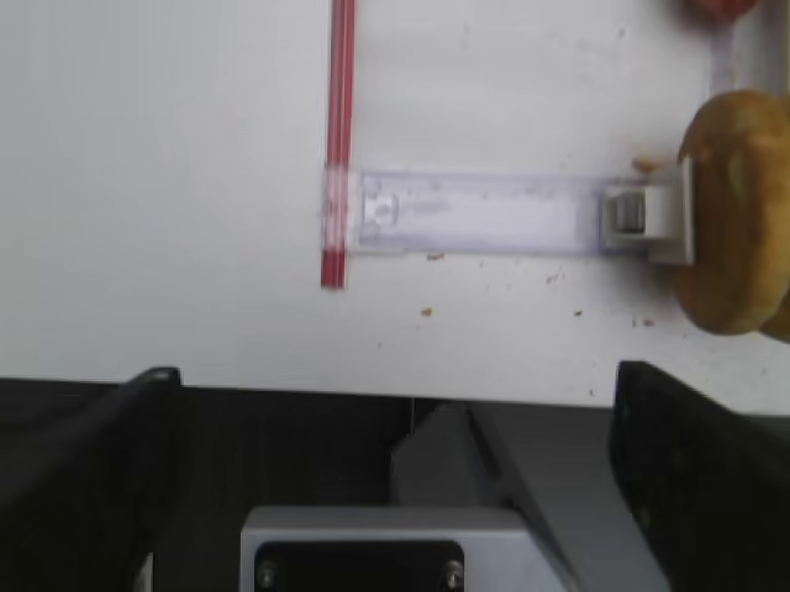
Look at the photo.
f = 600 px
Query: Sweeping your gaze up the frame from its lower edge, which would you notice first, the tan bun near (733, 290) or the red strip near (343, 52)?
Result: the tan bun
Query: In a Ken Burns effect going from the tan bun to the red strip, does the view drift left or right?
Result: left
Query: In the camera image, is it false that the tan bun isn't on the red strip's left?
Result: no
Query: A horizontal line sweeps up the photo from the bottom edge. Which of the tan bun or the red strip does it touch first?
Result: the tan bun
